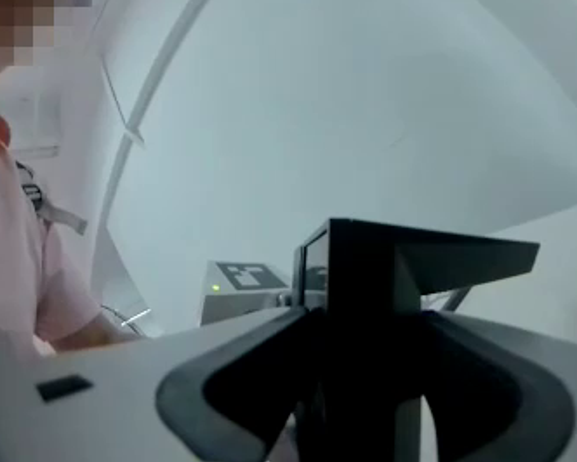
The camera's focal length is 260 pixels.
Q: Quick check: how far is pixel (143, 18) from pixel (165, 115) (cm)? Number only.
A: 59.0
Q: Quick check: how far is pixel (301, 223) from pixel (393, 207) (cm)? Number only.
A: 34.0
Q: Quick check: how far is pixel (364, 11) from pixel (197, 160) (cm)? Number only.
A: 91.6
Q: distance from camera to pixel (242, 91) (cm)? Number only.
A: 92.6
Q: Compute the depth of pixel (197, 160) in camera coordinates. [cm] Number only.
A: 117.4
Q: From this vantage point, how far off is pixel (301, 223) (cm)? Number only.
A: 94.5
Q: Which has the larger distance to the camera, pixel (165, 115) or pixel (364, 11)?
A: pixel (165, 115)
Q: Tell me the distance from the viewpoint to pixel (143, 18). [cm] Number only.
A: 111.7
